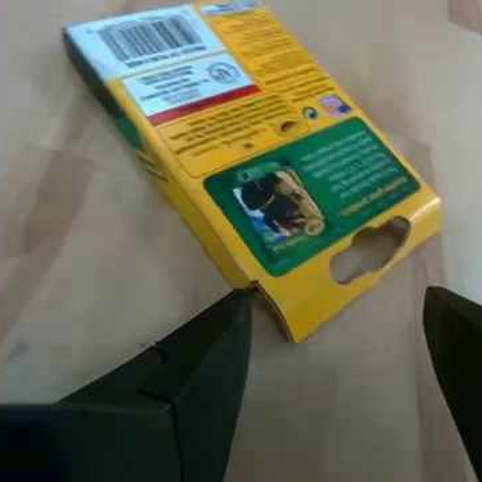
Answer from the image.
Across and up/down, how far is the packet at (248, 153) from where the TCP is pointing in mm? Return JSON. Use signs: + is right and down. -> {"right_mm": -27, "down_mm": -35}
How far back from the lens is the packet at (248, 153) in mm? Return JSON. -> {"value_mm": 123}
